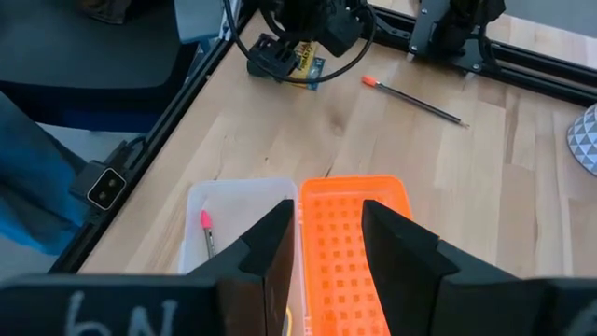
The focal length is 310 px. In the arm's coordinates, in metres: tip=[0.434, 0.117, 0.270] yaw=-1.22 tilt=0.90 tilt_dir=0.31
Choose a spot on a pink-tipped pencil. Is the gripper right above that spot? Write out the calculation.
Pink-tipped pencil: pixel (206, 218)
Going straight down, the gripper lands at: (291, 308)
Error right in the image ≈ -0.108 m
Error up in the image ≈ 0.101 m
Image right, in the arm's axes = (cos(yaw), sin(yaw)) = (cos(-1.22), sin(-1.22)) = (0.344, -0.939)
Image up, in the arm's axes = (-sin(yaw), cos(yaw)) = (0.939, 0.344)
Move = error right · image right + error up · image up = -0.108 · (0.344, -0.939) + 0.101 · (0.939, 0.344) = (0.058, 0.136) m
New position = tip + move = (0.434, 0.117) + (0.058, 0.136) = (0.492, 0.253) m
Length of the move = √(0.058² + 0.136²) = 0.148 m
Lined up (within 0.02 m)? 0.148 ≥ 0.02, so no
